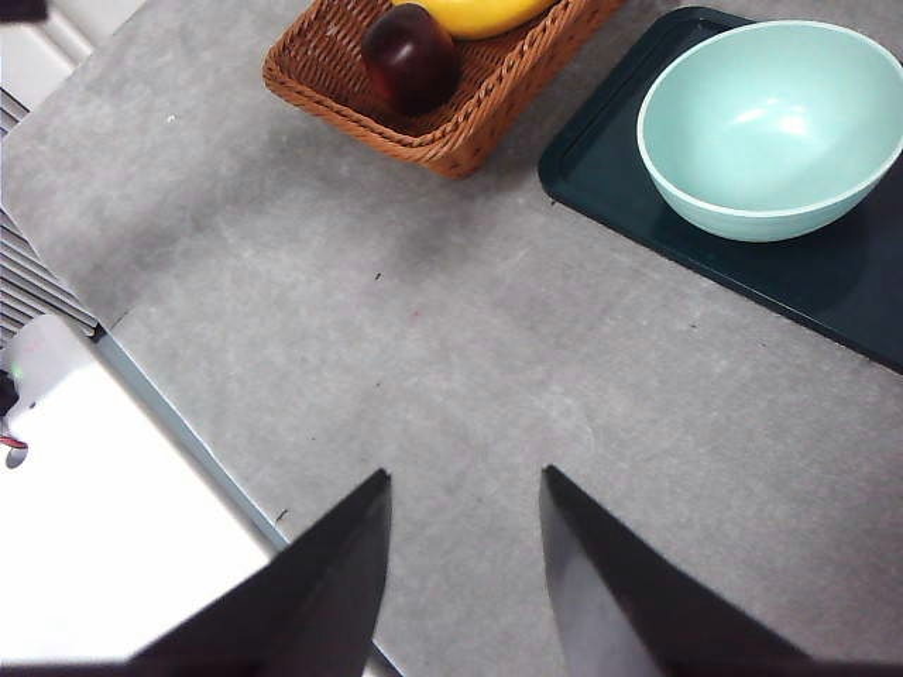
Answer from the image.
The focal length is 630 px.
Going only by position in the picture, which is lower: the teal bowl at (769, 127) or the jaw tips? The jaw tips.
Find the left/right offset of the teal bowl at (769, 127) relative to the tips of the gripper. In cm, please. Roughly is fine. Right 17 centimetres.
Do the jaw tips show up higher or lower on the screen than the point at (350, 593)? Higher.
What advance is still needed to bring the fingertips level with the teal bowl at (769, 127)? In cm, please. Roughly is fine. 27 centimetres.
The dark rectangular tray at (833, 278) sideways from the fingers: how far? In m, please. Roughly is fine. Right 0.18 metres.
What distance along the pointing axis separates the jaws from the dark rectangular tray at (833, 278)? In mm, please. 202 millimetres.
